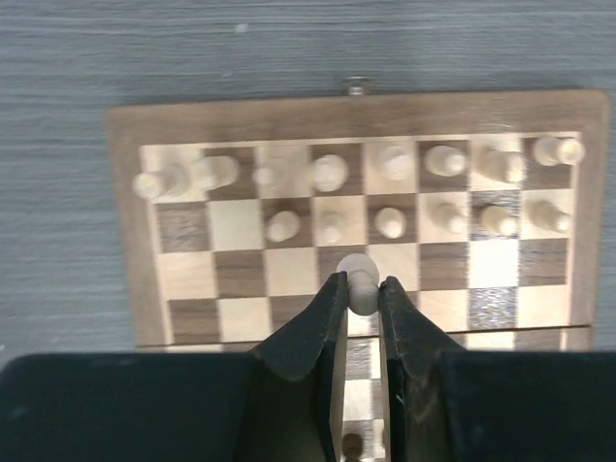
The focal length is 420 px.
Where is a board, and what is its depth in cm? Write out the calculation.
Location: (128, 229)
Edges: (122, 221), (600, 220)
Apparent size = √((600 - 122)² + (221 - 220)²) = 478 px
True size ≈ 28.5 cm
Distance from the camera = focal length × true size / apparent size = 420 × 28.5 / 478 = 25.0 cm
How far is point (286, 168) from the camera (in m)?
0.24
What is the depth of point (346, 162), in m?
0.24
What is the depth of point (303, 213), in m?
0.25
